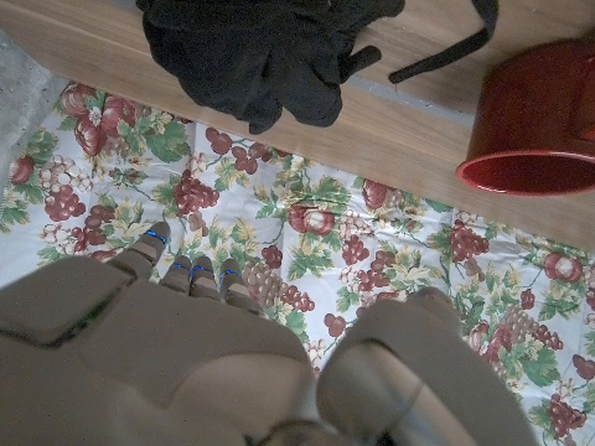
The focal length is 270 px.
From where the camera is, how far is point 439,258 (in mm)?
624

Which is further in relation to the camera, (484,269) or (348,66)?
(484,269)

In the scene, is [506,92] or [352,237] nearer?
[506,92]

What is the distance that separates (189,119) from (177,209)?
6.34 inches

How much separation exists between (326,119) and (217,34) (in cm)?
14.5

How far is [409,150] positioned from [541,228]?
394mm

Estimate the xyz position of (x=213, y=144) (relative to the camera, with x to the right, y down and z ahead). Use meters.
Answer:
(-0.167, -0.143, 0.525)

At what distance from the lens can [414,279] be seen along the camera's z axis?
0.617 m

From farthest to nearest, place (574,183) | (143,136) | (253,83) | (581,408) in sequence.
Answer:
(581,408) > (143,136) > (574,183) > (253,83)

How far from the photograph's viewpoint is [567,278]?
0.701 metres

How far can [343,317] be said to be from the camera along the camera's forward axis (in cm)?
58.6

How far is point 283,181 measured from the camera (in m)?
0.552

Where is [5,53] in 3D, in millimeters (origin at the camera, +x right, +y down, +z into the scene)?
(-446, -240, 363)

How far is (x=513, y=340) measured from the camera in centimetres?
66.6

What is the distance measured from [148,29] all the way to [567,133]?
0.270 m

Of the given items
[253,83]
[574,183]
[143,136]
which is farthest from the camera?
[143,136]

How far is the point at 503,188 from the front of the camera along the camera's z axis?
285 millimetres

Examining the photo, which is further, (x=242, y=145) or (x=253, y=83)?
(x=242, y=145)

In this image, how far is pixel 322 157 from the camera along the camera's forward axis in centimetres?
53.1

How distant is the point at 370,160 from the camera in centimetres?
49.6

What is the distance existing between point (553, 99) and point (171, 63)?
25.2cm

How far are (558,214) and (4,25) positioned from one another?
0.898 meters

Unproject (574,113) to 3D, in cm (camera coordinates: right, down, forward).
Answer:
(17.9, -6.6, 21.3)
